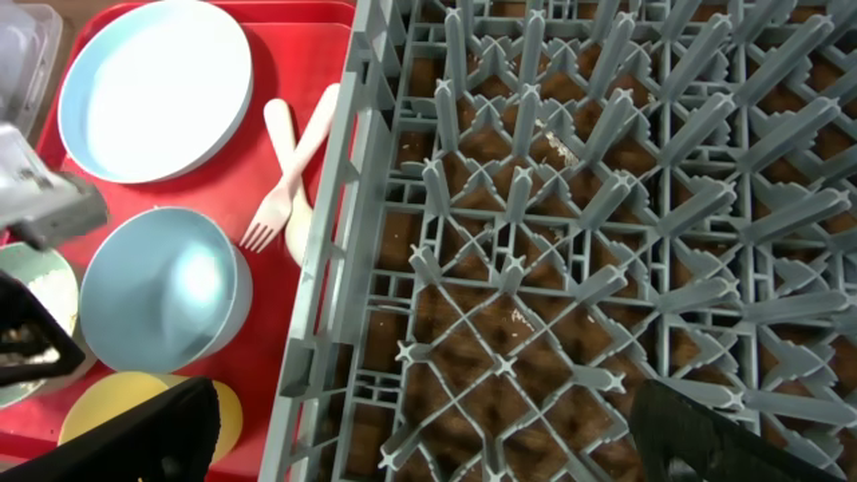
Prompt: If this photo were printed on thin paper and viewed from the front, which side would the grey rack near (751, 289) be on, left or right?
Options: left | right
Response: right

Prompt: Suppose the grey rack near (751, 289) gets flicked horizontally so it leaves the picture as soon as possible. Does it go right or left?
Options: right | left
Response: right

